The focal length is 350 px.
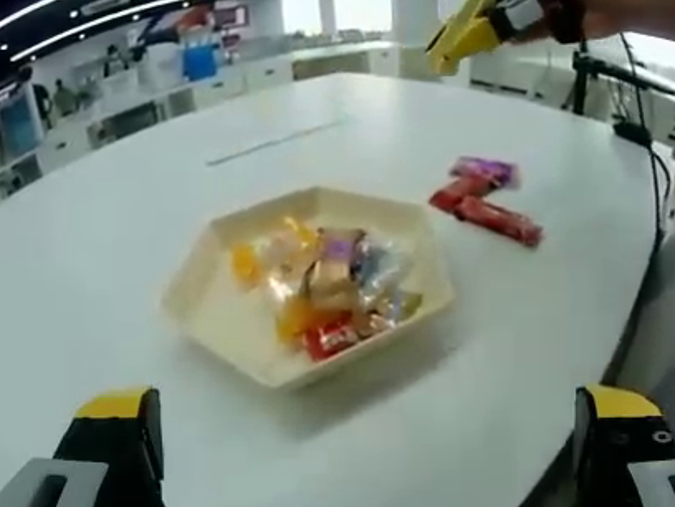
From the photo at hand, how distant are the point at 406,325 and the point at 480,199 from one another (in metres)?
0.221

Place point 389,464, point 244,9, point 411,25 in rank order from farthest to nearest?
1. point 244,9
2. point 411,25
3. point 389,464

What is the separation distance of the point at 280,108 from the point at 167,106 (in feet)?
8.149

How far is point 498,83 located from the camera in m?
4.144

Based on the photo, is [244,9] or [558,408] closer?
[558,408]

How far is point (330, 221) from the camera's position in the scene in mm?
337

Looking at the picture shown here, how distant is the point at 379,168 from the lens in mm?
450

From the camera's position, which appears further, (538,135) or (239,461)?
(538,135)

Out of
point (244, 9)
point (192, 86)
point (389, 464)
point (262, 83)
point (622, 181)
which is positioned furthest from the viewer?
point (244, 9)

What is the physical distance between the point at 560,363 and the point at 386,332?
0.117 m

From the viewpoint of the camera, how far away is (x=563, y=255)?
0.265 m

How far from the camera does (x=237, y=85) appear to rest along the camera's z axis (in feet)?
7.397

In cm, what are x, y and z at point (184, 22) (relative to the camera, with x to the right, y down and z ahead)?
(-265.1, -378.2, 448.9)

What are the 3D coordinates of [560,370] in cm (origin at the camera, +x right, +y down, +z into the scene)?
(13.8, 7.5, 17.9)

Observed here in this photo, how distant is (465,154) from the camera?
46.8cm

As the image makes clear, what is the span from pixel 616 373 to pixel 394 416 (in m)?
0.153

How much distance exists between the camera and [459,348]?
0.686 feet

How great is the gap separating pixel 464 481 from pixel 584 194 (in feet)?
1.204

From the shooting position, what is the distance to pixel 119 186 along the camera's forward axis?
0.541m

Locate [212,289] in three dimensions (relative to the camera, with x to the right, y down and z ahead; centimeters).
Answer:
(-10.2, 2.9, 27.3)

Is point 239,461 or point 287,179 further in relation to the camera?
point 287,179

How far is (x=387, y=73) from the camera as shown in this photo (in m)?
3.010

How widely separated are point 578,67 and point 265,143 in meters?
0.805
